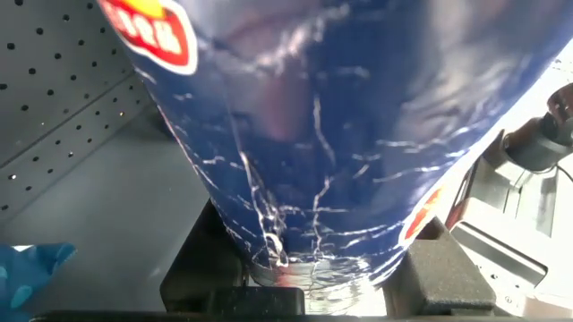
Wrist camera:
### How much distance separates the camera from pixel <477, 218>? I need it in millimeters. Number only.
343

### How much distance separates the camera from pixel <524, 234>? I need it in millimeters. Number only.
333

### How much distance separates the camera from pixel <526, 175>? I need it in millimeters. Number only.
378

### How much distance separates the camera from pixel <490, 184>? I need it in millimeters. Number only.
385

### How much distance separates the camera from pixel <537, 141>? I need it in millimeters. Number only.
356

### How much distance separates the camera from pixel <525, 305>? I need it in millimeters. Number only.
302

